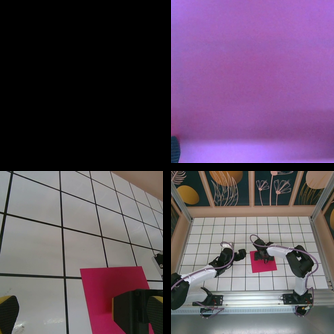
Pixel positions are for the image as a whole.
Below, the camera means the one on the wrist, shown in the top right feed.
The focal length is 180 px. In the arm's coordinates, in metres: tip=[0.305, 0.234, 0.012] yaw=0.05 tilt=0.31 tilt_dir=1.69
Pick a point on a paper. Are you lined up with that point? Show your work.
Paper: at (262, 58)
Where the gripper would land: (262, 141)
Offset right in the image: about 0.001 m
Offset up in the image: about 0.044 m
Image right, in the arm's axes = (cos(yaw), sin(yaw)) = (cos(0.05), sin(0.05)) = (0.999, 0.050)
Image up, in the arm's axes = (-sin(yaw), cos(yaw)) = (-0.050, 0.999)
Move = offset right * image right + offset up * image up = 0.001 * (0.999, 0.050) + 0.044 * (-0.050, 0.999) = (-0.001, 0.044) m
New position = tip + move = (0.305, 0.234) + (-0.001, 0.044) = (0.304, 0.278) m
Length of the move = sqrt((-0.001)^2 + 0.044^2) = 0.044 m
Lined up (within 0.02 m)? 0.044 >= 0.02, so no
